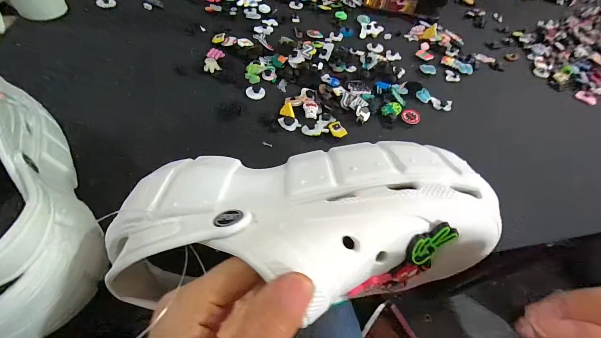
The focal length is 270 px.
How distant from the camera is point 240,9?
500 millimetres

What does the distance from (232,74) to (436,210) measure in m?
0.343

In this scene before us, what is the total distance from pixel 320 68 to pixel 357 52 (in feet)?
0.321

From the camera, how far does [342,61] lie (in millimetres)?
442

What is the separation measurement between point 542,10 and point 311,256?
900 millimetres

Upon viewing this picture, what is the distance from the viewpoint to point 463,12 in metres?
0.604

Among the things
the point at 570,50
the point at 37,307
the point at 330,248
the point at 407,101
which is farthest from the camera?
the point at 570,50

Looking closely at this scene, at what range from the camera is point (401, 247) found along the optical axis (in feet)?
0.457

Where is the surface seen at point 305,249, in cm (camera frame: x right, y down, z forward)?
(0.2, 3.7, 12.4)

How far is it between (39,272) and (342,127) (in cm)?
30.1

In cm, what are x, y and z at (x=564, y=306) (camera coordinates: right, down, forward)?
(10.3, 5.3, 10.6)

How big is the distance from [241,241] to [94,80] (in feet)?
1.514

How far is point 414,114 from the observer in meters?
0.375

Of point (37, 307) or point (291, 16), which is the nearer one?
point (37, 307)

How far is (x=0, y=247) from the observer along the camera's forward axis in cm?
13.9

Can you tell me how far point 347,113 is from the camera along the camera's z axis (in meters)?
0.366

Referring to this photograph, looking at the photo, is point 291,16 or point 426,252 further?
point 291,16

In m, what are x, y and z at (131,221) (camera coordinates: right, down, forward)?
(-0.099, 0.031, 0.158)

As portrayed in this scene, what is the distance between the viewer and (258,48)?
0.435 m

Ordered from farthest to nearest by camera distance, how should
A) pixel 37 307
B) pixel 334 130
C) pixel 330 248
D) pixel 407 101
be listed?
pixel 407 101 > pixel 334 130 > pixel 37 307 > pixel 330 248

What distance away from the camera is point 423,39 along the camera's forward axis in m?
0.513

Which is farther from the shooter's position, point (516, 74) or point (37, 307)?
point (516, 74)

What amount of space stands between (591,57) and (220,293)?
769 millimetres
